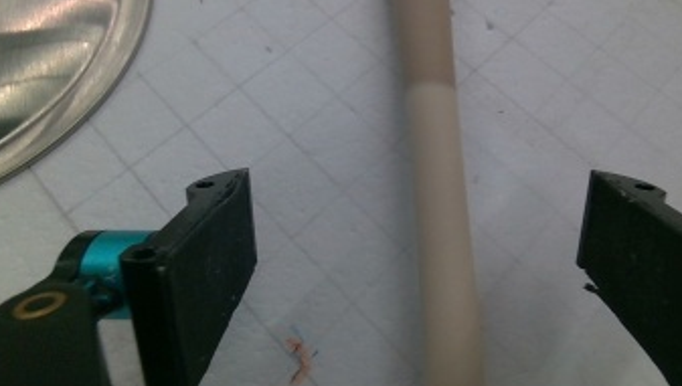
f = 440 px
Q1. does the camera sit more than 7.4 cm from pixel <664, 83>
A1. yes

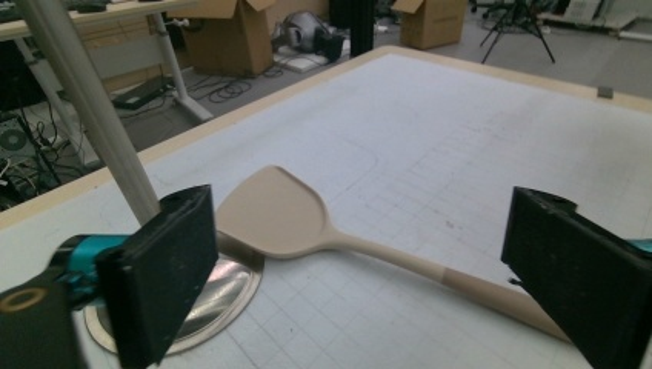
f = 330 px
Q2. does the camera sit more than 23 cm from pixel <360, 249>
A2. yes

